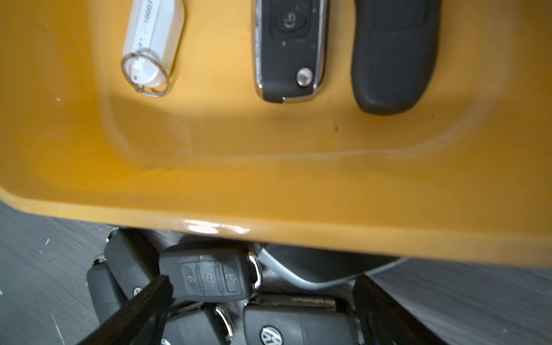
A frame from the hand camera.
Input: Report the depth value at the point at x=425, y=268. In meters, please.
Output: ~0.096 m
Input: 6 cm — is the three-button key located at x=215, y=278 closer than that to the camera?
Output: No
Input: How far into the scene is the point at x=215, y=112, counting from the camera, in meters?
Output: ~0.115 m
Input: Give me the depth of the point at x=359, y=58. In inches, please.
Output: ~2.9 in
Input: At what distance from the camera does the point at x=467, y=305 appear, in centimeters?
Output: ~9.3 cm
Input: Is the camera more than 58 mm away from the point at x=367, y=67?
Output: Yes
